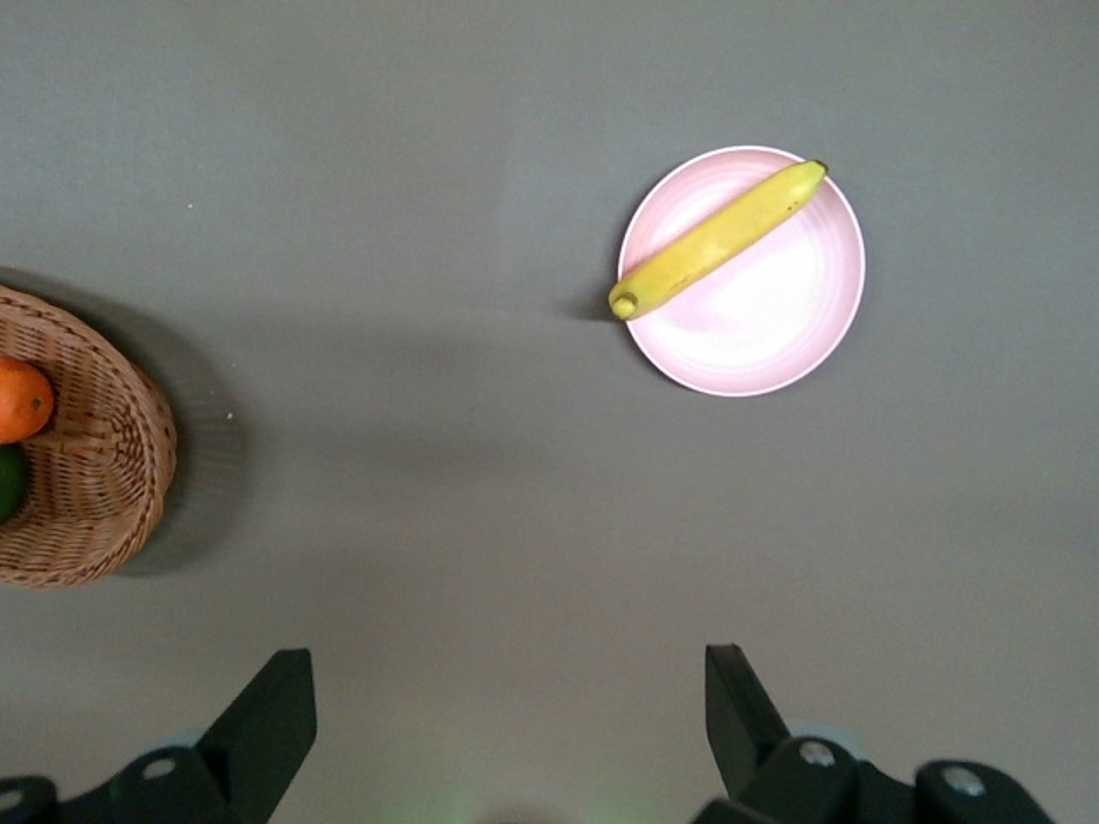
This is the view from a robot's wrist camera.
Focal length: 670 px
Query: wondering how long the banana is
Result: 19.2 centimetres
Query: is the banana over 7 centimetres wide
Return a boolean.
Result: false
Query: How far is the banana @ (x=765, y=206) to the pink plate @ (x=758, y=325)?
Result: 10.4 centimetres
